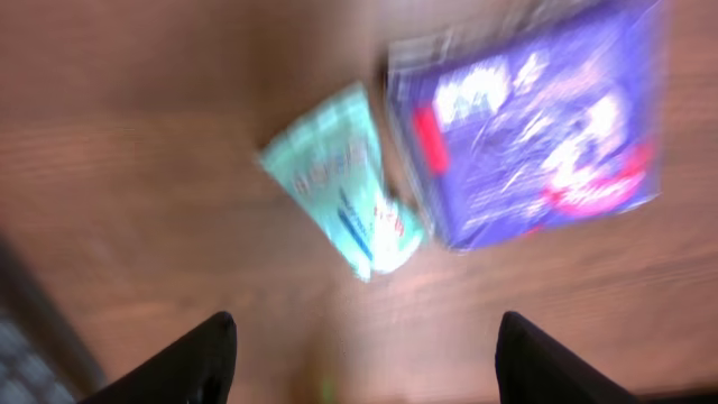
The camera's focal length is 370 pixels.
**Question:** Is the horizontal gap from the purple pack to the left edge bigger than half the image width? Return JSON.
**Answer:** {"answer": "yes"}

**Question:** When the purple pack is pulled away from the teal packet @ (322, 158), which side of the purple pack goes last, right or left? Return JSON.
**Answer:** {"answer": "left"}

